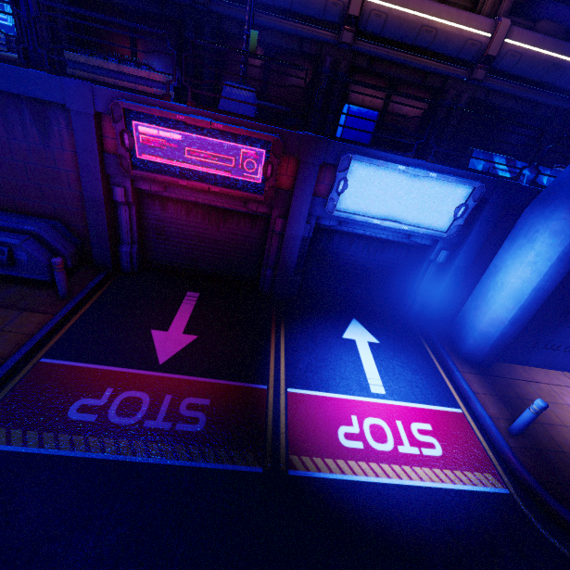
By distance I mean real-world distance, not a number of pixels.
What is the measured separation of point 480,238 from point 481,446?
545 cm

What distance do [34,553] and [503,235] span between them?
11.9 m

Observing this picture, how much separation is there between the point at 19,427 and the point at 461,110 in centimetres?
1091

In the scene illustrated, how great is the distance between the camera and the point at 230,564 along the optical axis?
3978 mm

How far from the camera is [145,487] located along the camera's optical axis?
14.9 feet

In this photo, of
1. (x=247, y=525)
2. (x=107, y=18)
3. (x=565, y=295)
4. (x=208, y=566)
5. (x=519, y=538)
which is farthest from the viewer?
(x=565, y=295)

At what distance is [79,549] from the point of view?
12.6ft

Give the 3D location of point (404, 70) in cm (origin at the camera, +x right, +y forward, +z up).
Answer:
(467, 1161, 833)

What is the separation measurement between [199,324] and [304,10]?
10.8 meters

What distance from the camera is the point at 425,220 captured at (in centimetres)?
806

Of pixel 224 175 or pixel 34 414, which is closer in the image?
pixel 34 414

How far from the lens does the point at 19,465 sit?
4496 mm

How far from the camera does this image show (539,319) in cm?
796

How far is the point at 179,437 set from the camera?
5.29 m

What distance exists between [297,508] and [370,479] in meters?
1.47

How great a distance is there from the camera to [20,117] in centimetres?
712

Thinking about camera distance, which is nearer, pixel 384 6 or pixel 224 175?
pixel 224 175

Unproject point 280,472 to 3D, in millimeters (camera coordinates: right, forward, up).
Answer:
(-77, 5121, -3267)

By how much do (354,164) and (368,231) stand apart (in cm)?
250

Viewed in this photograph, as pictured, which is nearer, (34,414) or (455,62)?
(34,414)

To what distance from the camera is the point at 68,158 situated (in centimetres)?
759

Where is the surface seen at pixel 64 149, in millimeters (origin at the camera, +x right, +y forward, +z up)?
(-5458, 7481, 3344)

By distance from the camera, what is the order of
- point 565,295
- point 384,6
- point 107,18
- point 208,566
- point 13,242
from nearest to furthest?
point 208,566 < point 107,18 < point 13,242 < point 565,295 < point 384,6
